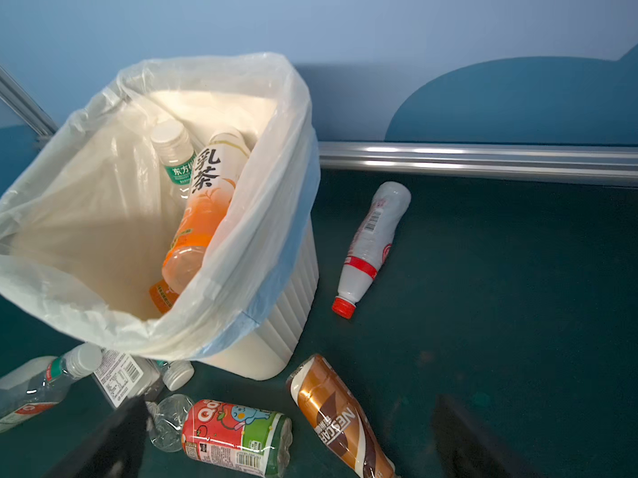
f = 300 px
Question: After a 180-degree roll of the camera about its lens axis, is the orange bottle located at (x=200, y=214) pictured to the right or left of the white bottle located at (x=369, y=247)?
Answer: right

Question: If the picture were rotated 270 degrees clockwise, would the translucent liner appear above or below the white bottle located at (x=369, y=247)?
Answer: below

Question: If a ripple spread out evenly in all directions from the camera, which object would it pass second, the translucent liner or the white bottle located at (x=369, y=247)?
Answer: the white bottle

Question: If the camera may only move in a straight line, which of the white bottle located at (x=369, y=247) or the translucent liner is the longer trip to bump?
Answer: the white bottle

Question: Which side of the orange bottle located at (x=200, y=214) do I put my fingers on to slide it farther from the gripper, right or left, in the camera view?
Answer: right

